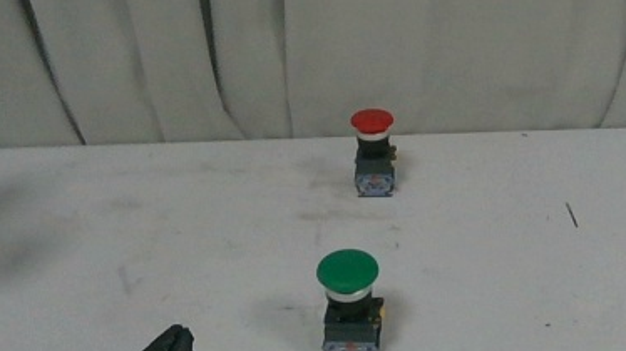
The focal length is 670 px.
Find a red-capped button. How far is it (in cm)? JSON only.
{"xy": [372, 121], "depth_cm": 57.9}
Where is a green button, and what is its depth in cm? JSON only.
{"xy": [345, 271], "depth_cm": 40.1}
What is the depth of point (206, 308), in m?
0.487
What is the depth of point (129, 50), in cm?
63.9
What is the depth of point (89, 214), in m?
0.598
